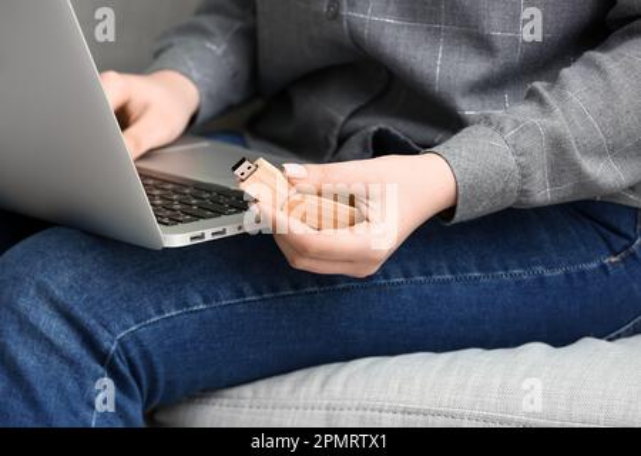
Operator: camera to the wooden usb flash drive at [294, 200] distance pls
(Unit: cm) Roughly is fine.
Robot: I'd say 86 cm.
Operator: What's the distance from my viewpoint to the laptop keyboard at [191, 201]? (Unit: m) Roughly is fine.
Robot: 0.95 m.
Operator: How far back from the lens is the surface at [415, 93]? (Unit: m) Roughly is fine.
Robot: Roughly 1.07 m from the viewpoint.
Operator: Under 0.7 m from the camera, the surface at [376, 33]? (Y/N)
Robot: N
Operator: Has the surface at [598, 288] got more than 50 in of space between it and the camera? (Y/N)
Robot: N
